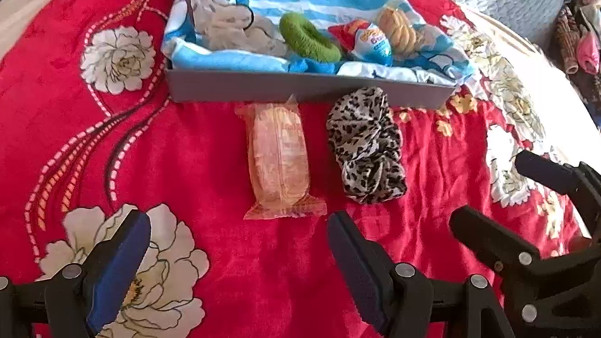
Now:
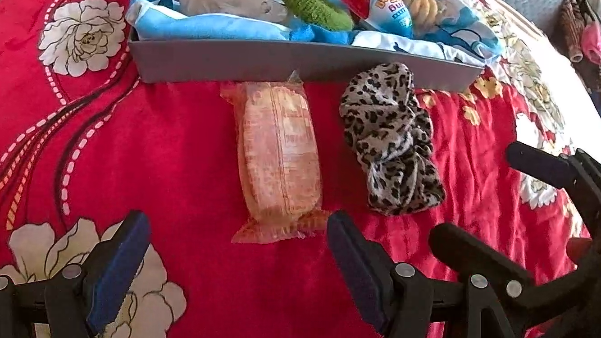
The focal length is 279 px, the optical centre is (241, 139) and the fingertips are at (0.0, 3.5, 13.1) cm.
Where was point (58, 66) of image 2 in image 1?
[99, 85]
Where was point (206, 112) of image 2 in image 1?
[224, 125]
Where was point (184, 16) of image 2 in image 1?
[208, 52]
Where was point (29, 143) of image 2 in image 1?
[81, 145]
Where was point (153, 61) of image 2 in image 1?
[185, 86]
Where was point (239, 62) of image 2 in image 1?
[250, 88]
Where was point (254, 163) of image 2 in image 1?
[260, 162]
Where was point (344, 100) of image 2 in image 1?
[330, 117]
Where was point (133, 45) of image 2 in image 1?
[167, 73]
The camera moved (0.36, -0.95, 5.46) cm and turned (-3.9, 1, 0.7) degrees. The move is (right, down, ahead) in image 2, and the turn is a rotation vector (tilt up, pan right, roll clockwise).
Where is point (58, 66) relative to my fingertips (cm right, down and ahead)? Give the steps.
Match in image 1: (99, 85)
Lens distortion: too large to triangulate
Depth ~ 18.9 cm
Right of the camera ~ -15.1 cm
Down from the camera ~ -6.0 cm
From the fingertips = (right, down, depth) - fingertips = (-15.1, -6.0, 18.9) - (0.0, 3.5, 13.1) = (-15.1, -9.5, 5.8) cm
Between the fingers? no
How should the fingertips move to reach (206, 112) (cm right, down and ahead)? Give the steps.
Match in image 1: (224, 125)
Lens distortion: small
With the camera's turn undone = (224, 125) rotated by (3.9, -1, -0.7) degrees = (219, 106)
Disparity in x = 219 - 206 = 13 px
Pixels from centre = 219 - 241 = -22 px
Depth = (focal length * move right - pixels from centre * move ahead) / disparity = (279 * 0.36 - (-22) * 5.46) / 13 = (100.44 - (-120.12)) / 13 = 220.56 / 13 = 17.0 cm
Right of the camera = (x - centre x) * depth / focal length = (206 - 241) * 17.0 / 279 = -2.1 cm
Down from the camera = (y - centre y) * depth / focal length = (112 - 139) * 17.0 / 279 = -1.6 cm
From the fingertips = (right, down, depth) - fingertips = (-2.1, -1.6, 17.0) - (0.0, 3.5, 13.1) = (-2.1, -5.1, 3.9) cm
Between the fingers? no
